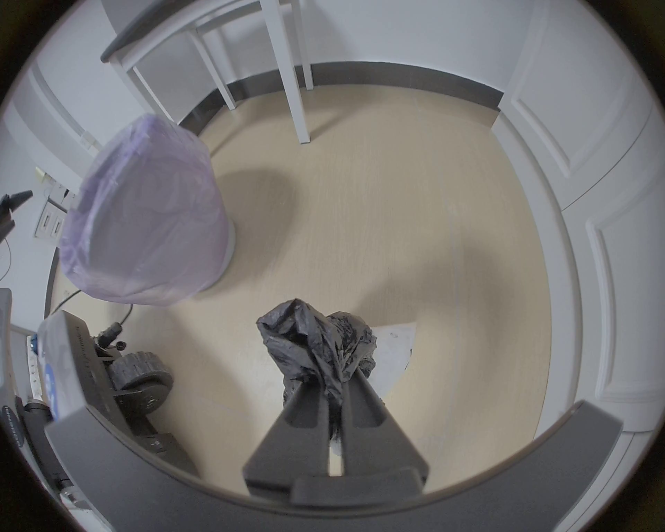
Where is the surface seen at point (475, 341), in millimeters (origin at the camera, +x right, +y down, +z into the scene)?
(231, 121, 230)

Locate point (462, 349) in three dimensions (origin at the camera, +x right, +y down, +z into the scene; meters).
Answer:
(0.206, 0.131, 0.229)

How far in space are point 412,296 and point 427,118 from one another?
1.723ft

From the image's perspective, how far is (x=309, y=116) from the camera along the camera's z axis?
0.433m

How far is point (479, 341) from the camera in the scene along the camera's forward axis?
228 mm

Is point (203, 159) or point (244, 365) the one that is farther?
point (244, 365)

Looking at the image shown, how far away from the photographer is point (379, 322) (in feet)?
0.841

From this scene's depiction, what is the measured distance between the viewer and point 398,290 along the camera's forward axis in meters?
0.268

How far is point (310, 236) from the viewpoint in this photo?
1.016 feet

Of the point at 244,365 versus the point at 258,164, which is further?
the point at 258,164

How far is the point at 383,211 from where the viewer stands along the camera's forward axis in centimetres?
31.1

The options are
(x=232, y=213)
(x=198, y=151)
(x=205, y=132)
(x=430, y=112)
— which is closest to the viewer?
(x=198, y=151)

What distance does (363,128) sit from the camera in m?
0.392

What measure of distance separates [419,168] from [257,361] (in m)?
0.485

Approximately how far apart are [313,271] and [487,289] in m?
0.305

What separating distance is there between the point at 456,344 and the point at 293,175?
44.2 centimetres

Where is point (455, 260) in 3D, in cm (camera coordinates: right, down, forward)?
(21.3, -1.0, 27.1)

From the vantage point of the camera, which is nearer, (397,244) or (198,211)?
(198,211)

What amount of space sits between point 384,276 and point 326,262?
3.82 inches

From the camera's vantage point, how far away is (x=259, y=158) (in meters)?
0.392

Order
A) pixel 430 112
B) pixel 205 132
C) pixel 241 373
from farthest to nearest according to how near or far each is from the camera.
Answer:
pixel 205 132
pixel 430 112
pixel 241 373

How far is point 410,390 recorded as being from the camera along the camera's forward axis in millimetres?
221

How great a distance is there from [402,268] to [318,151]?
1.056 feet
